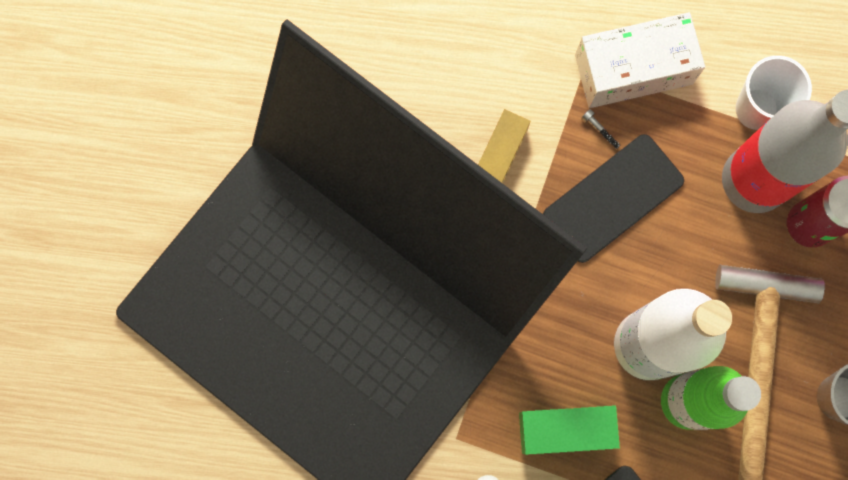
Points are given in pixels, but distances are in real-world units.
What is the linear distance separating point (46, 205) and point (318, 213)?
0.30 m

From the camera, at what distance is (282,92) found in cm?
124.5

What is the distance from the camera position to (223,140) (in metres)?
1.36

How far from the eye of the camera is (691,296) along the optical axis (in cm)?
112.8

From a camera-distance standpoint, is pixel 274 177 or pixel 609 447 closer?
pixel 609 447

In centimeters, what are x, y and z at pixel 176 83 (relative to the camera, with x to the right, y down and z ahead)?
(-27.6, -17.5, 137.6)

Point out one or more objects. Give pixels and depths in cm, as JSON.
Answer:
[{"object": "bottle", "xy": [672, 335], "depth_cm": 110.6}]

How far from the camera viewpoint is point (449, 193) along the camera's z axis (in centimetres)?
119.1

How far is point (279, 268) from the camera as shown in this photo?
1329 mm

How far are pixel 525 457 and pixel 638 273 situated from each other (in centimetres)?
23.4

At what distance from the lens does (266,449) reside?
51.64 inches

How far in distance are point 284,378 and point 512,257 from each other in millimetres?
290

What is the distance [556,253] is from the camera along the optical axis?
1154mm

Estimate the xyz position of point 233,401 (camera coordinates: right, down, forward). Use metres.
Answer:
(-0.202, 0.171, 1.307)

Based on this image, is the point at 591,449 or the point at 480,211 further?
the point at 591,449

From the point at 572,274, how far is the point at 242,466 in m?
0.41

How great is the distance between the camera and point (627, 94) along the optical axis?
1.35 metres

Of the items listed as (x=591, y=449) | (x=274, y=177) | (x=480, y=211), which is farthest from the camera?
(x=274, y=177)
